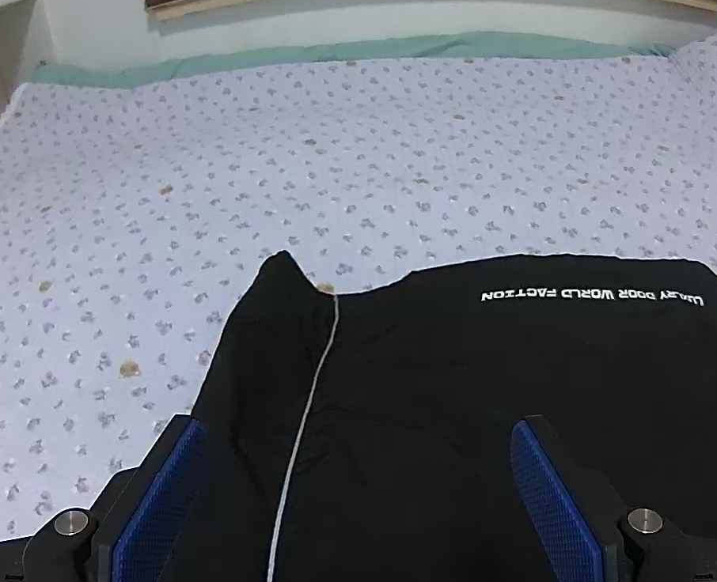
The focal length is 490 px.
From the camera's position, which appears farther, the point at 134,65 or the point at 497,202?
the point at 134,65

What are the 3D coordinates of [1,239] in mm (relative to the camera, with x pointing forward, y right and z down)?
(604, -540, -76)

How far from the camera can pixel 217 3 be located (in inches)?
36.86

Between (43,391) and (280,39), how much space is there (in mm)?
902

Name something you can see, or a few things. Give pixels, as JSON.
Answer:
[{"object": "black garment", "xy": [501, 462]}, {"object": "bed", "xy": [374, 161]}]

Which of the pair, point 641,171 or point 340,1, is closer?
point 641,171

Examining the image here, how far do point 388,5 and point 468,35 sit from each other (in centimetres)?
18.8

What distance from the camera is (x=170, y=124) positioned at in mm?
860

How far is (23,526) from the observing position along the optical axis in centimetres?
30.0

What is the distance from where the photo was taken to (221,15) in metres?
0.96

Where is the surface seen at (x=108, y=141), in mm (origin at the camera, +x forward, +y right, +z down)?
(835, -481, -287)

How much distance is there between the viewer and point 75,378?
43.1 cm

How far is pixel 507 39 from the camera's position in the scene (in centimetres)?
96.4

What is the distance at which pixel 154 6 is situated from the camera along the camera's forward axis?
0.93 metres

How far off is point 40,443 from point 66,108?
2.664 ft

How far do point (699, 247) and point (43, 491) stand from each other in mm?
731

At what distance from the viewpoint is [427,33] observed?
993 millimetres
